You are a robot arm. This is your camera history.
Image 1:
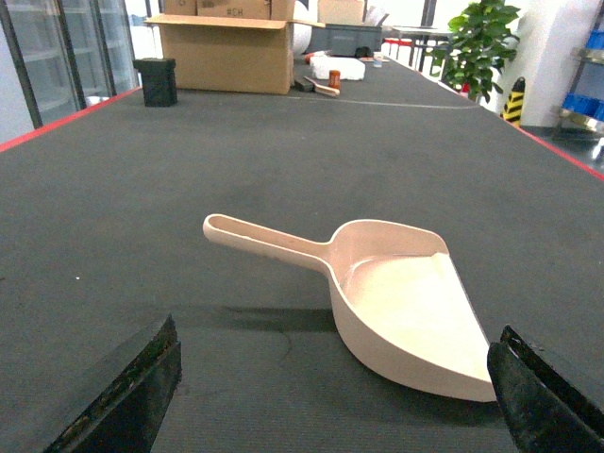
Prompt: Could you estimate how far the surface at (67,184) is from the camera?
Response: 65.9 cm

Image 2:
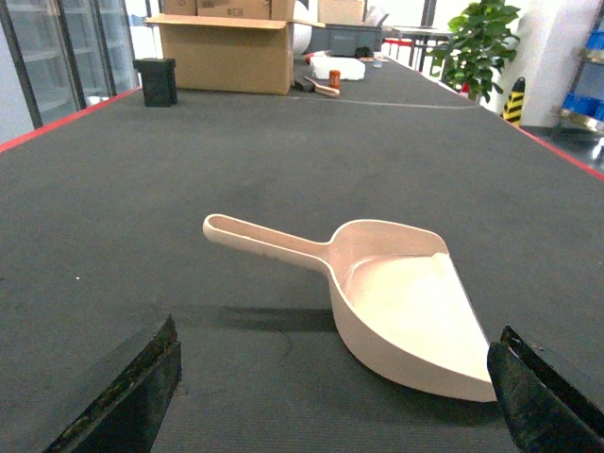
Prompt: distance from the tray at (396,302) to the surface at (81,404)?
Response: 36.6 cm

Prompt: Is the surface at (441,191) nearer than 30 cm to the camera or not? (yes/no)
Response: no

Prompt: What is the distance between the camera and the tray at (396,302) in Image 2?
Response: 40.6 cm

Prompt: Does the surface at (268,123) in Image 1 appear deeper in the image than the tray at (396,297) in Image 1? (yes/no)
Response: yes

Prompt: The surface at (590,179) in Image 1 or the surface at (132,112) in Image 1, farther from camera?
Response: the surface at (132,112) in Image 1

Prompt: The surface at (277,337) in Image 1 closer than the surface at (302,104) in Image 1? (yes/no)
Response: yes

